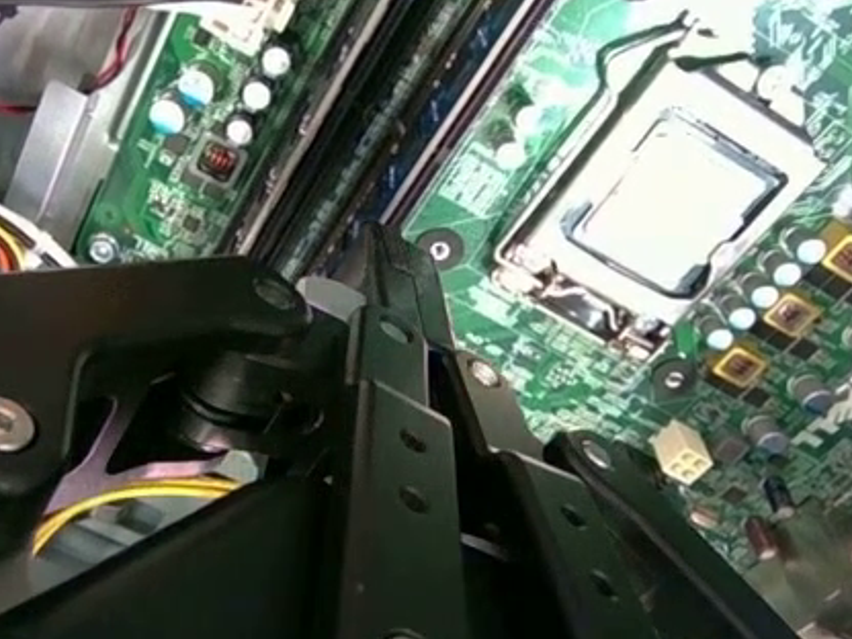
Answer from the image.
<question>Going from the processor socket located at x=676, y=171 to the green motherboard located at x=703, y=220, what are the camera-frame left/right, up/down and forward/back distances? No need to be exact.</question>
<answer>right by 1 centimetre / down by 1 centimetre / forward by 1 centimetre</answer>
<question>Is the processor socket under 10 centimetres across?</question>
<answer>yep</answer>
